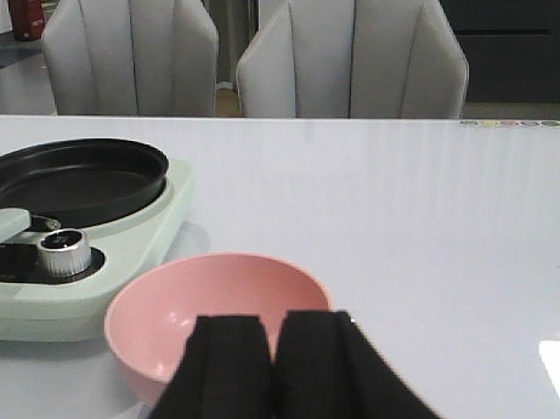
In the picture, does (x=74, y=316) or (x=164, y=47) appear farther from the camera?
(x=164, y=47)

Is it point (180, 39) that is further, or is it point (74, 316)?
point (180, 39)

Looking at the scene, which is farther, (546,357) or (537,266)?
(537,266)

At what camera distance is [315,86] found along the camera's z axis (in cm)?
133.0

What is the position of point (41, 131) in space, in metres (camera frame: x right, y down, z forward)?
(-0.347, -0.113, 0.862)

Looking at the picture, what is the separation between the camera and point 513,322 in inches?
17.23

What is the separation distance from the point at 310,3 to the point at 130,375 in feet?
3.744

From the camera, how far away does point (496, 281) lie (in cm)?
48.9

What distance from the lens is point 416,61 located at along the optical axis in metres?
1.250

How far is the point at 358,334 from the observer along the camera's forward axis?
0.105 m

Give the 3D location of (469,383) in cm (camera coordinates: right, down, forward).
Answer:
(11.7, 10.8, 38.1)

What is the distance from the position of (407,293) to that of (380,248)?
0.073 meters

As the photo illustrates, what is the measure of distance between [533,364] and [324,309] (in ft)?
0.493

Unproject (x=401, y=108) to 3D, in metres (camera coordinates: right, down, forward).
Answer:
(0.260, -0.217, 1.290)

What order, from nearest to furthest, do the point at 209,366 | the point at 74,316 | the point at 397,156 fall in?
the point at 209,366, the point at 74,316, the point at 397,156

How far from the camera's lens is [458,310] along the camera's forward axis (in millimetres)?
452

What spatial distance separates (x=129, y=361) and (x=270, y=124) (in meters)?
0.610

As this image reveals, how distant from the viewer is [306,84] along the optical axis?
1326 mm

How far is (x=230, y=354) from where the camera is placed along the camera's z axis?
0.325ft

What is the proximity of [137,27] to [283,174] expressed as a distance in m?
1.221

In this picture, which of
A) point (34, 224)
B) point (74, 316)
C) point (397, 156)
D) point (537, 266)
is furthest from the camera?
point (397, 156)

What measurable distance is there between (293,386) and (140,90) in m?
1.787

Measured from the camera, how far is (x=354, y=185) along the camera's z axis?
0.671m
